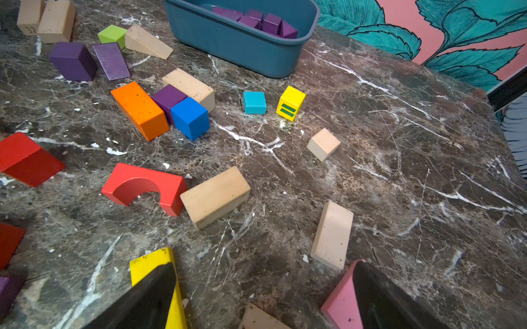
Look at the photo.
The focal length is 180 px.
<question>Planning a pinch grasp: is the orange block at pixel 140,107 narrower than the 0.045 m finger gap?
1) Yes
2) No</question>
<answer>1</answer>
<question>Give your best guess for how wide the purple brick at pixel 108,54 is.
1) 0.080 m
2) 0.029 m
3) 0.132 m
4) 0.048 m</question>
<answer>2</answer>
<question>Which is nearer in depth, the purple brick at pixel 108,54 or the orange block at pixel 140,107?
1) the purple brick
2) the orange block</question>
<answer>2</answer>
